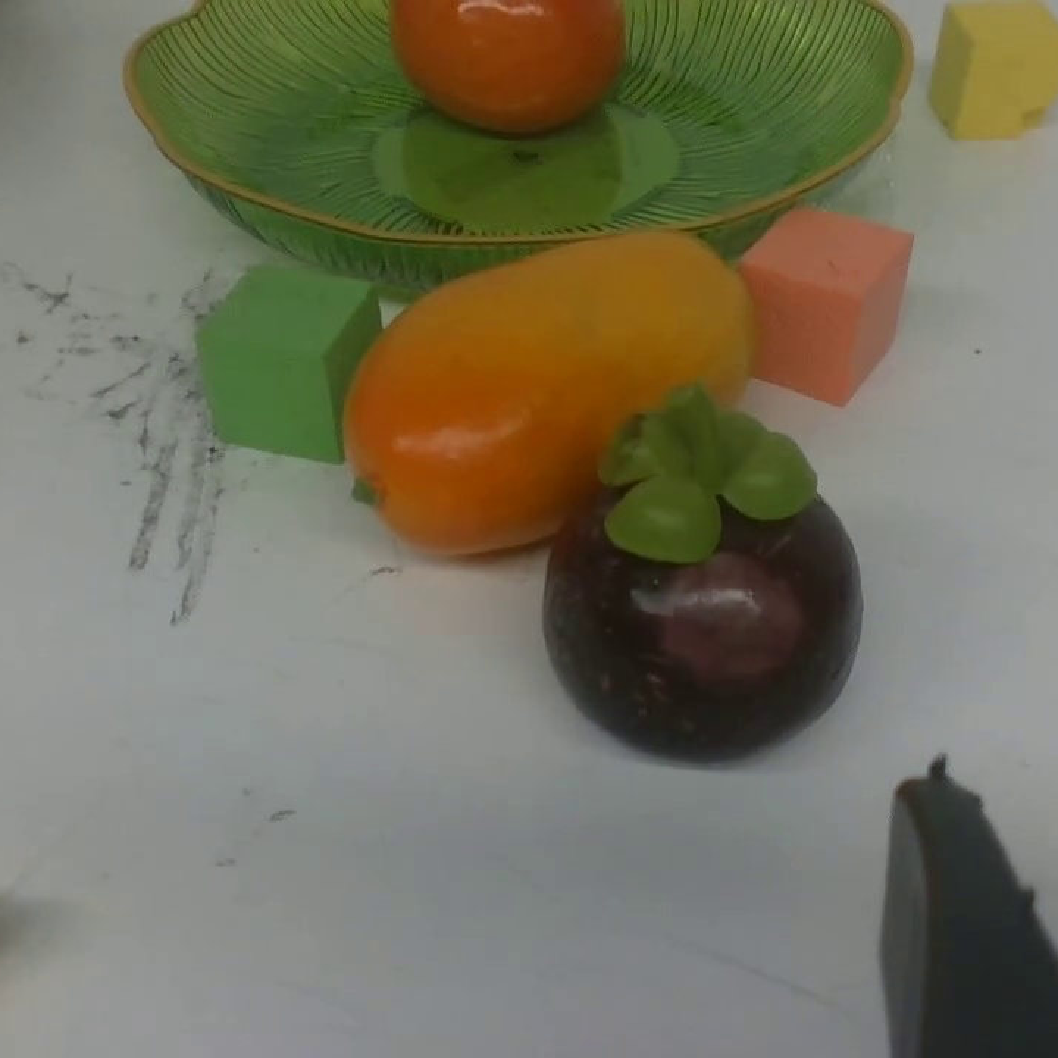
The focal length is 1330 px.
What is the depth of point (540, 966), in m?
0.240
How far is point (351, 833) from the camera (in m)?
0.262
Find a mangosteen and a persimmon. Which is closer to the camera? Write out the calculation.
Mangosteen: at (704, 604), depth: about 23.8 cm
Persimmon: at (509, 60), depth: about 44.2 cm
Depths: 23.8 < 44.2
Answer: mangosteen
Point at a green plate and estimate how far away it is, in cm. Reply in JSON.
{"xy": [404, 200], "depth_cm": 44.0}
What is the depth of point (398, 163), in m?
0.457
